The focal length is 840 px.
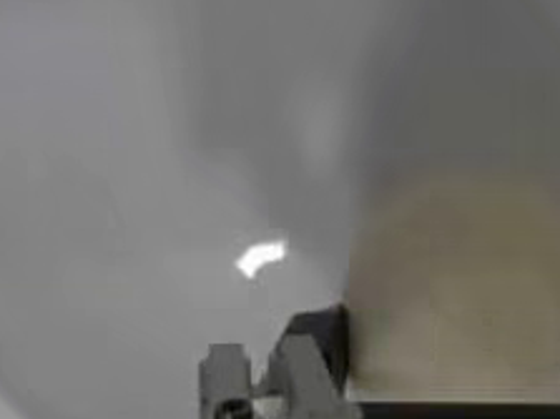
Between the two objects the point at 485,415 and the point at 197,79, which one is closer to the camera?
the point at 485,415

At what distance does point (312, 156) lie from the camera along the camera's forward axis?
0.244 m

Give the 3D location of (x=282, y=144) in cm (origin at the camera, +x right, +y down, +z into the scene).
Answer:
(0.2, -1.9, 24.5)

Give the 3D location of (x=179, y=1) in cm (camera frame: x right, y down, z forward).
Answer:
(-2.8, -5.9, 24.1)

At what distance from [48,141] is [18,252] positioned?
3.2 centimetres

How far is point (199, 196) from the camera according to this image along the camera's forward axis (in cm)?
25.0

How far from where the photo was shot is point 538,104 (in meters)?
0.234

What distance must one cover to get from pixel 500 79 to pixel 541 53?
0.014 meters

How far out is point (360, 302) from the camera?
23.1 cm

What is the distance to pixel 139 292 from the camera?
25.5cm

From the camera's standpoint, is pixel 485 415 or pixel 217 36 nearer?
pixel 485 415

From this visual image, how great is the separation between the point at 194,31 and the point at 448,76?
0.074 metres

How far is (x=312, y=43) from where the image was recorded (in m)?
0.239

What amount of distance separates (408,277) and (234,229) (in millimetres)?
55

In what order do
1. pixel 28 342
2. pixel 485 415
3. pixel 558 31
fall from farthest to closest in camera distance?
pixel 28 342
pixel 558 31
pixel 485 415

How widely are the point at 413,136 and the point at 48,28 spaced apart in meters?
0.107

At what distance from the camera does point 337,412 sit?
160mm

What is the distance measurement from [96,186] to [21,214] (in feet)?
0.069

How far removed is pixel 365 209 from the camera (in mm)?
245

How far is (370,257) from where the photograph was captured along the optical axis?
0.231m

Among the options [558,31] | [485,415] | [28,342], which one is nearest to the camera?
[485,415]

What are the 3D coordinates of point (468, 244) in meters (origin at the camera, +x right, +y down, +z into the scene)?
(0.052, 0.010, 0.224)

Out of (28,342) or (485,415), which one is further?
(28,342)
